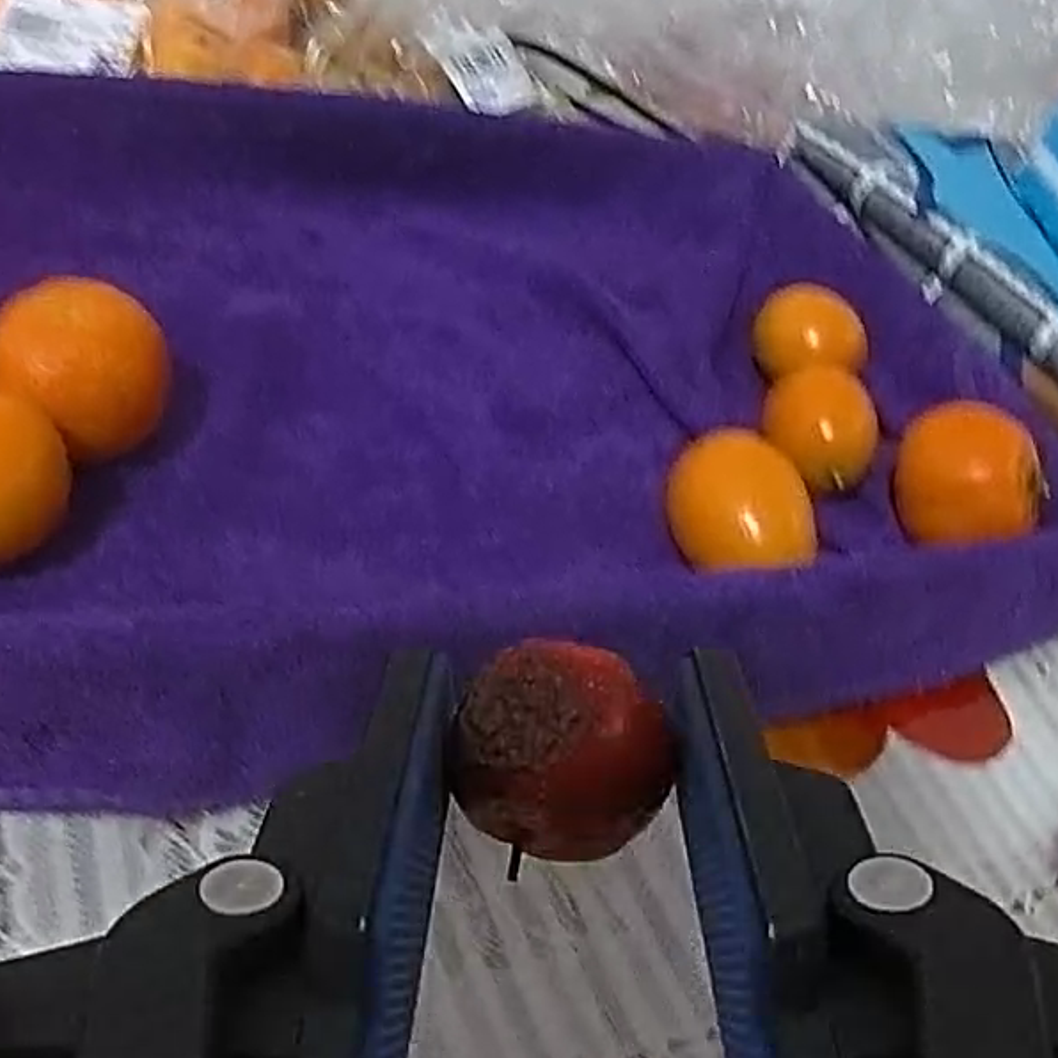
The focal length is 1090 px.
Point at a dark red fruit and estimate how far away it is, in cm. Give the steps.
Pixel: (561, 751)
Edges: (523, 847), (606, 651)
Size in the image = sqrt((606 - 523)^2 + (847 - 651)^2) = 213 px
Real size: about 2.3 cm
Distance = focal length * real size / size in the image = 1090 * 2.3 / 213 = 11.8 cm
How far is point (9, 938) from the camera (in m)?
0.136
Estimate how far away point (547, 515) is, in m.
0.247
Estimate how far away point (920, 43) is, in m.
0.568
